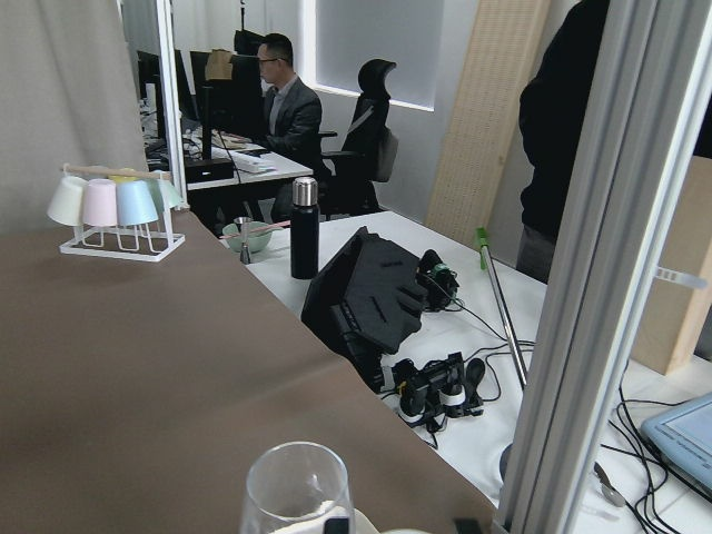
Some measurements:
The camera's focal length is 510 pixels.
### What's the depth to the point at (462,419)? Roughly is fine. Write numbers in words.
Eighty-three centimetres

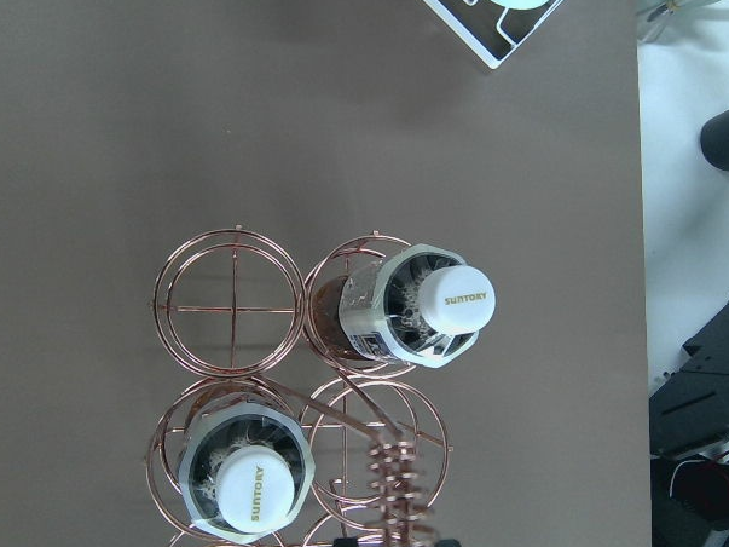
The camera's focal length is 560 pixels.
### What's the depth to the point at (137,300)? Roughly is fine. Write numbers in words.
Forty-six centimetres

